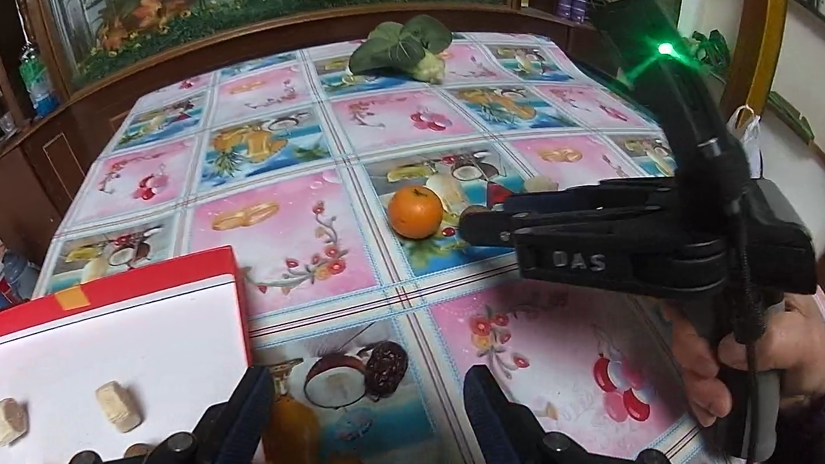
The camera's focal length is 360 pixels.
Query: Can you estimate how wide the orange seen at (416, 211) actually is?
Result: 3.5 centimeters
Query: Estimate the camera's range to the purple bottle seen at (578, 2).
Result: 97.8 centimeters
